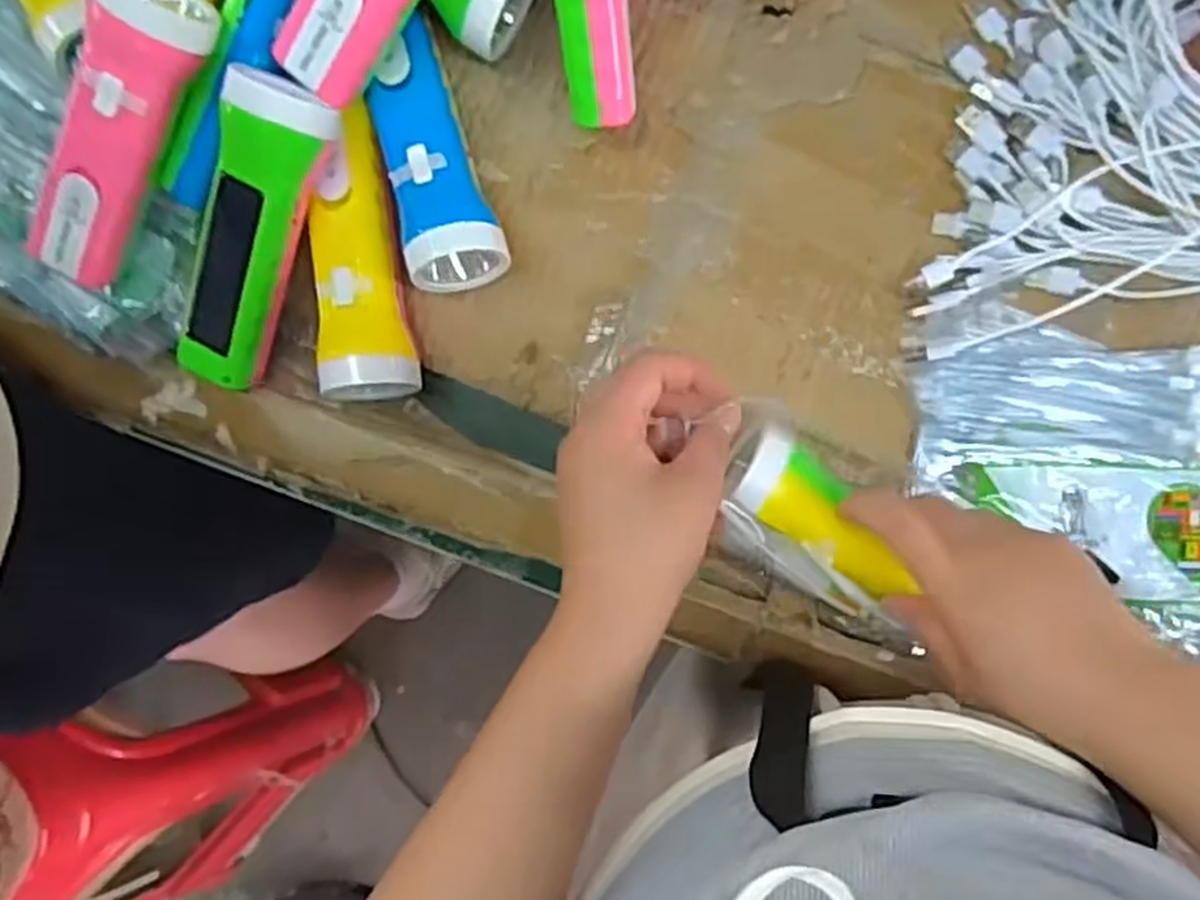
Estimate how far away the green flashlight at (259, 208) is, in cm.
46.4
